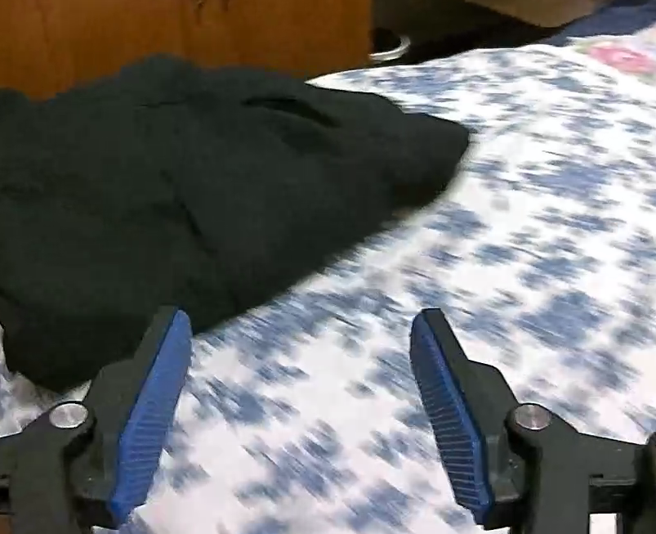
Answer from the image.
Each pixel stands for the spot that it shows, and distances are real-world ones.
Input: Distance, the spot at pixel (120, 404) to the spot at pixel (16, 499)?
Output: approx. 2.6 cm
Input: Distance, the spot at pixel (479, 445) to the spot at pixel (542, 513)?
Output: approx. 1.7 cm
Input: Distance, the spot at pixel (630, 502) to the spot at pixel (515, 497)?
Output: approx. 2.2 cm
Input: Compute the depth of the spot at pixel (515, 497) in camera coordinates.
Output: approx. 6.7 cm
Input: Judge whether the spot at pixel (479, 445) lies more than 20 cm away from the camera. Yes or no?
Output: no
Input: I'd like the distance from the camera to the spot at pixel (630, 502).
Output: approx. 6.8 cm
